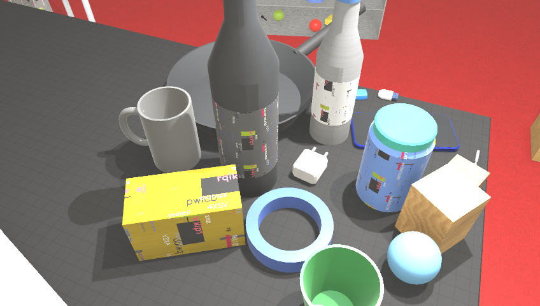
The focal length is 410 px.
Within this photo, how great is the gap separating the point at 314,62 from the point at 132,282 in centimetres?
174.9

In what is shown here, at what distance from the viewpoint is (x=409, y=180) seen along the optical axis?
47.1cm

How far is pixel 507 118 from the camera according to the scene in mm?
1771

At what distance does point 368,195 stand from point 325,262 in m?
0.131

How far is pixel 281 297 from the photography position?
17.58 inches

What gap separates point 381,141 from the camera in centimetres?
44.7

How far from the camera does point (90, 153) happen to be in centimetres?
59.4

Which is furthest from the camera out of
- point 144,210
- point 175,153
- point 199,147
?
point 199,147

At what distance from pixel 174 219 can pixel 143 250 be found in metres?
0.067

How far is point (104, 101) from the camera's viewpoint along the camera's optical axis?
673 millimetres

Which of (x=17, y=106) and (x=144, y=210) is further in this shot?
(x=17, y=106)

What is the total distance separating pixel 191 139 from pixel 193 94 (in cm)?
16.0

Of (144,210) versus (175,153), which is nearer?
(144,210)

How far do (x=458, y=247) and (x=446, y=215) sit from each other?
0.095 m

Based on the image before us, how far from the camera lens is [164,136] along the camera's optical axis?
0.514 m

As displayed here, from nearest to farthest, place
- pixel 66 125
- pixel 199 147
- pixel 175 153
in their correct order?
1. pixel 175 153
2. pixel 199 147
3. pixel 66 125

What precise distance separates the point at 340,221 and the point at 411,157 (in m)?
0.126

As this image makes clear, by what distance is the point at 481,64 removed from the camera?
2045 millimetres

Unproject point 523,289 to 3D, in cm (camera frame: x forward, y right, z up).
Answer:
(124.3, 77.5, -41.8)

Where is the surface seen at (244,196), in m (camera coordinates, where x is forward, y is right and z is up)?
(0.537, -0.034, -0.057)

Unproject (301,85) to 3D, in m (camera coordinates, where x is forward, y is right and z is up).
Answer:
(0.681, 0.053, 0.113)

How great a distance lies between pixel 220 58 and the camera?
1.313 feet

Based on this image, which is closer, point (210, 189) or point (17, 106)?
point (210, 189)
